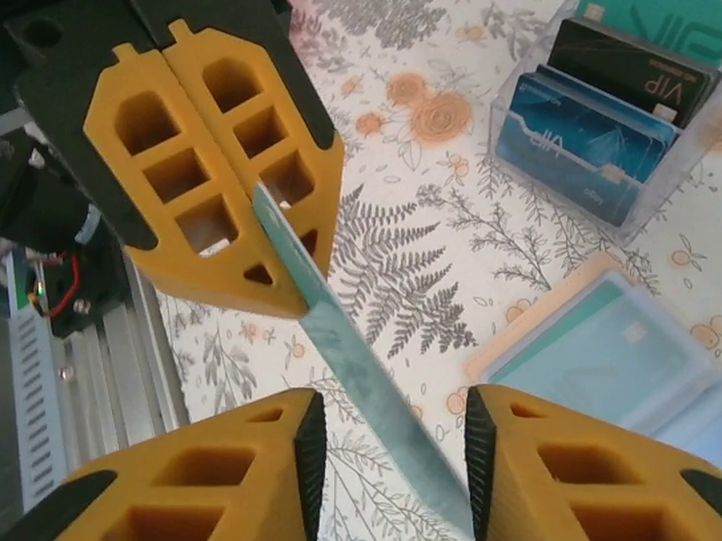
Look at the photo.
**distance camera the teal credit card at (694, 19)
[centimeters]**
27.0

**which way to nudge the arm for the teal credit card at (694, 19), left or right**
right

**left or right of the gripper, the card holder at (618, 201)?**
right

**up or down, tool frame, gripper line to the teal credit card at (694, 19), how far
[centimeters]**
4.7 up

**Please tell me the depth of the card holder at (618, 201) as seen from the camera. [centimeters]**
27.8

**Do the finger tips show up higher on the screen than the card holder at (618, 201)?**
no

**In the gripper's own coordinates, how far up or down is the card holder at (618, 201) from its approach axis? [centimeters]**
4.1 down

